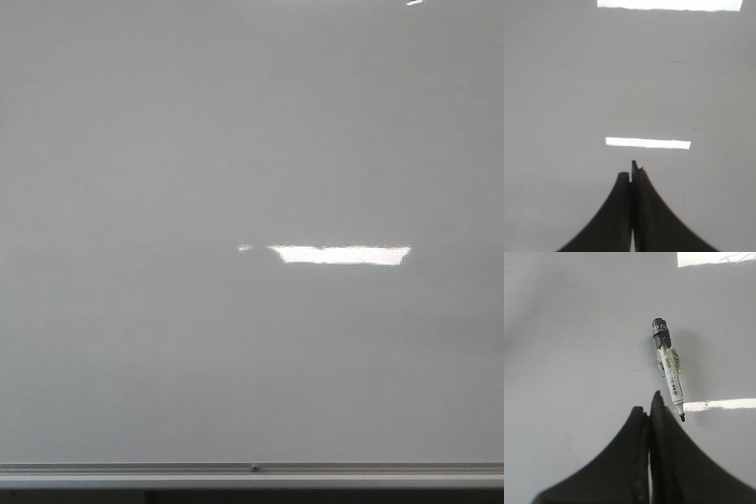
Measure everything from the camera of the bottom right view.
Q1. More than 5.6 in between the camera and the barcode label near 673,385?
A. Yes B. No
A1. A. Yes

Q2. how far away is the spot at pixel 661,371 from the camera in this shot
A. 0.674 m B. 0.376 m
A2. B. 0.376 m

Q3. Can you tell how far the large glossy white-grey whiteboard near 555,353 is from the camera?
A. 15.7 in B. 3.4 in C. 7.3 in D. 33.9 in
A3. A. 15.7 in

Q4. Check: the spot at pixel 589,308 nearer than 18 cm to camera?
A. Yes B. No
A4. B. No

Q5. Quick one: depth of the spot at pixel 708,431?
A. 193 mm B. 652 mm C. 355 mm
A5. C. 355 mm

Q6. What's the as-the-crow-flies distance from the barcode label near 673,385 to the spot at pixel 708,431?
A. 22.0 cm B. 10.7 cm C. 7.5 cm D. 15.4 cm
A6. C. 7.5 cm

